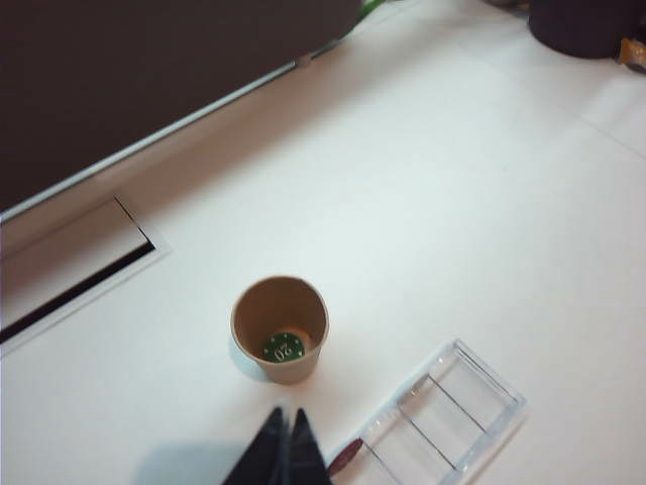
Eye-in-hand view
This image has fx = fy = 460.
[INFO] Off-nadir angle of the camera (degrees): 32 degrees
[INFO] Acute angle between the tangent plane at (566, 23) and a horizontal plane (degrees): 85 degrees
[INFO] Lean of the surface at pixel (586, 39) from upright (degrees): 5 degrees
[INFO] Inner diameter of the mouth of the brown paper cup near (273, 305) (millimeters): 70 mm
